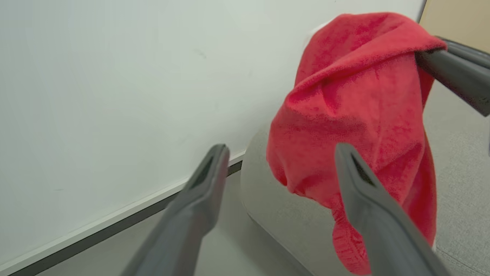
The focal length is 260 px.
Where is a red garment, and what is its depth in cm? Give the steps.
Location: (355, 98)
Edges: (269, 138), (428, 146)
Size in pixels = √((428 - 269)² + (146 - 138)²) = 159 px
True size ≈ 10.3 cm
Distance = focal length × true size / size in pixels = 260 × 10.3 / 159 = 16.8 cm
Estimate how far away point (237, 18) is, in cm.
69.1
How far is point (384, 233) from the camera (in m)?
0.070
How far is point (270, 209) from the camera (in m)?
0.585
